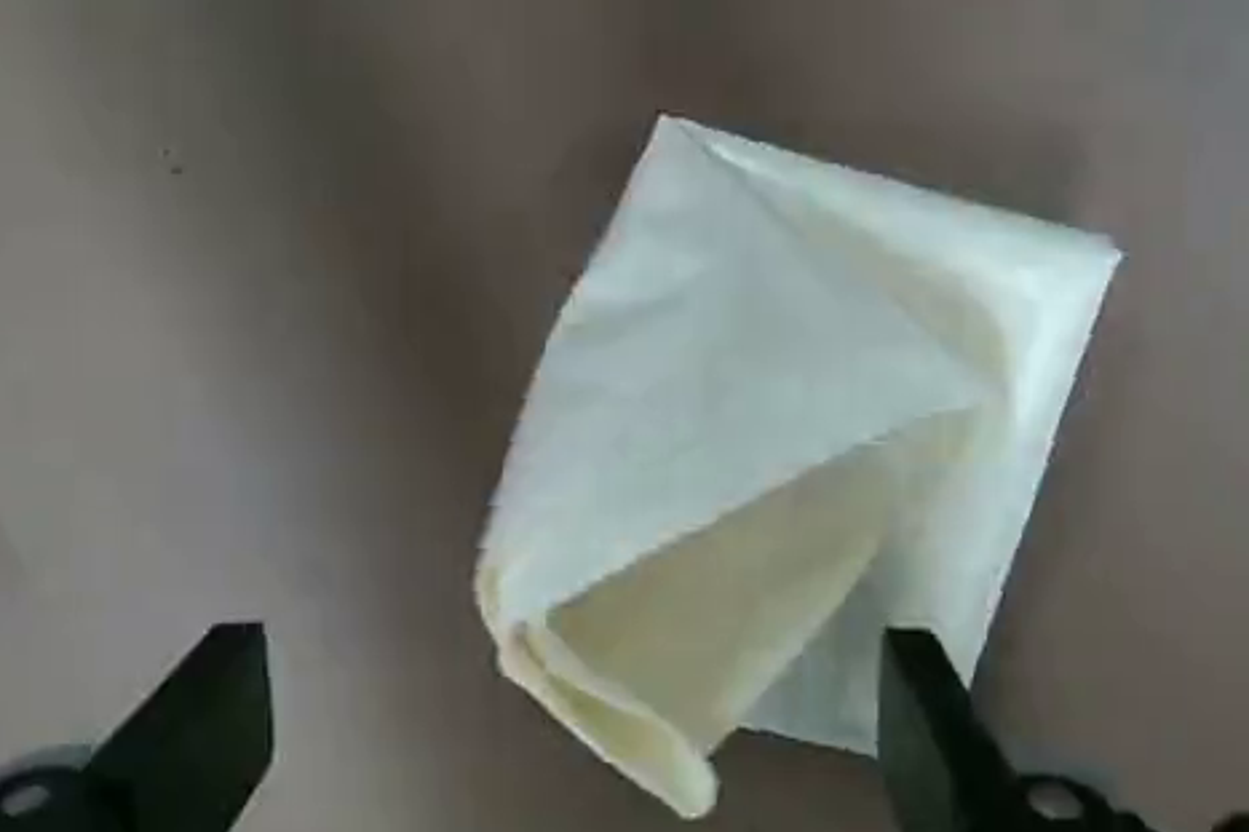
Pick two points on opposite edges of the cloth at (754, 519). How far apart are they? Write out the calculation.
Physical size ≈ 24.4 cm
Edges: (659, 794), (874, 178)
Size in pixels = √((874 - 659)² + (794 - 178)²) = 652 px
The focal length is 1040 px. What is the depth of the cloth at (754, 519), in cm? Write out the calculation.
Distance from the camera = focal length × physical size / size in pixels = 1040 × 24.4 / 652 = 38.9 cm
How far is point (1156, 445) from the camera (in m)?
0.47
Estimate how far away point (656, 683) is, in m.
0.37
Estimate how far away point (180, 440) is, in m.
0.43
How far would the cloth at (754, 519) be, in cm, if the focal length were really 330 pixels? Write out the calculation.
Distance from the camera = focal length × physical size / size in pixels = 330 × 24.4 / 652 = 12.3 cm
